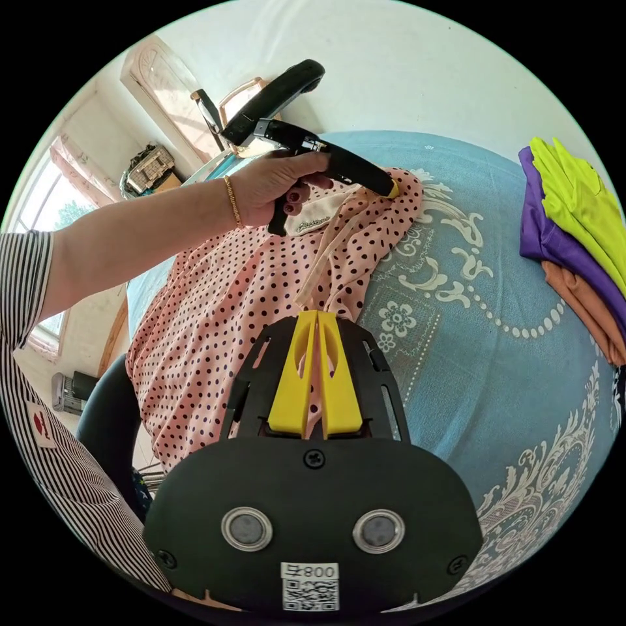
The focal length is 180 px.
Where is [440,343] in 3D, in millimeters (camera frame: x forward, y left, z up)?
(148, -119, -24)

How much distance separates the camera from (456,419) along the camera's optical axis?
4.58 inches

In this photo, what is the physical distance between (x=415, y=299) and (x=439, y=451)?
15.0 cm

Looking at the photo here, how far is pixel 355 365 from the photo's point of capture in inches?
3.21

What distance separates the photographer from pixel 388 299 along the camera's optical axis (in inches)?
7.22

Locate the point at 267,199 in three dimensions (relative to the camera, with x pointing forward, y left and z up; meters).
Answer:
(0.167, 0.052, 0.126)

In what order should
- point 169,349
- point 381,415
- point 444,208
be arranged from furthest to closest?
1. point 169,349
2. point 444,208
3. point 381,415

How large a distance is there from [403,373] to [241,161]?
108.0cm

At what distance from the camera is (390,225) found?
0.676 feet

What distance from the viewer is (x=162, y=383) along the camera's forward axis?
9.33 inches

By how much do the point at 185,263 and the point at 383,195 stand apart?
44.6cm

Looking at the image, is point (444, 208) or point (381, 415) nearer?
point (381, 415)

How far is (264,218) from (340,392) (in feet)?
0.66

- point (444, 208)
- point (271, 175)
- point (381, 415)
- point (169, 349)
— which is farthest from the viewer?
point (169, 349)

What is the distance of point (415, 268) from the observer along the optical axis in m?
0.19

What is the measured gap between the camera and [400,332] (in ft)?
0.55

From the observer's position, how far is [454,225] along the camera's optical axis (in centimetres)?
18.6

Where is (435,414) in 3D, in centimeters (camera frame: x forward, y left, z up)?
(12.6, -10.6, -8.5)

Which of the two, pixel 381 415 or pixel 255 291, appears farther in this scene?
pixel 255 291

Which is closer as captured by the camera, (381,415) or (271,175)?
(381,415)

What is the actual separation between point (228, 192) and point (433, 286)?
0.24m

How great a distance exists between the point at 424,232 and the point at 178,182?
8.443ft

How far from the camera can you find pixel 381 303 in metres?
0.18
